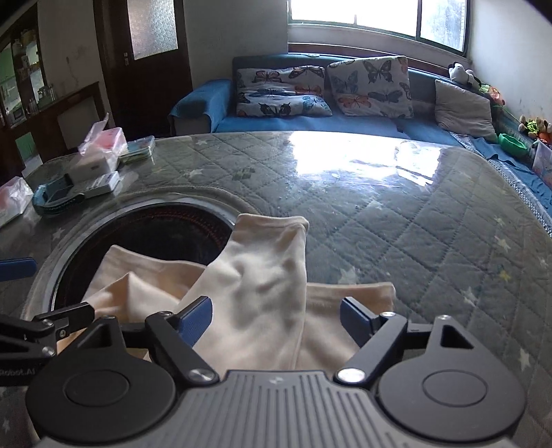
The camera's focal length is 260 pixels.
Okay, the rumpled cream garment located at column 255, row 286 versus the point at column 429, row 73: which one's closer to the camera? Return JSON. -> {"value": "rumpled cream garment located at column 255, row 286"}
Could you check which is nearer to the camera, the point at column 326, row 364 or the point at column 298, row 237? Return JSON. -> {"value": "point at column 326, row 364"}
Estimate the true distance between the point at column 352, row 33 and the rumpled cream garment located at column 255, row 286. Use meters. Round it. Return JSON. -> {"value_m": 2.6}
